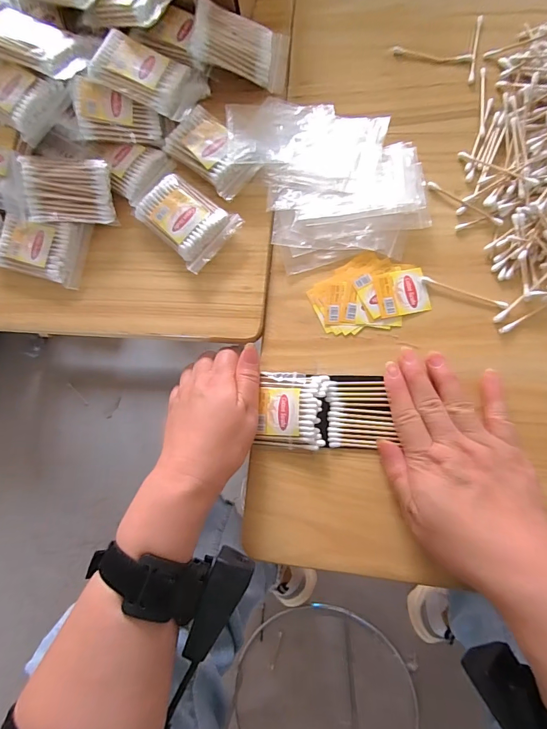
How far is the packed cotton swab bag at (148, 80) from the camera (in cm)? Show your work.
Endpoints: (97, 50), (199, 101)
Actual size ≈ 10.5 cm
Apparent size = sqrt((199 - 97)^2 + (101 - 50)^2) = 114 px
Focal length ≈ 380 px
Depth = focal length * actual size / apparent size = 380 * 10.5 / 114 = 35.0 cm
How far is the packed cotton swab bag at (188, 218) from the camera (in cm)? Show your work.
Endpoints: (154, 185), (220, 249)
Actual size ≈ 8.4 cm
Apparent size = sqrt((220 - 154)^2 + (249 - 185)^2) = 92 px
Depth = focal length * actual size / apparent size = 380 * 8.4 / 92 = 34.7 cm
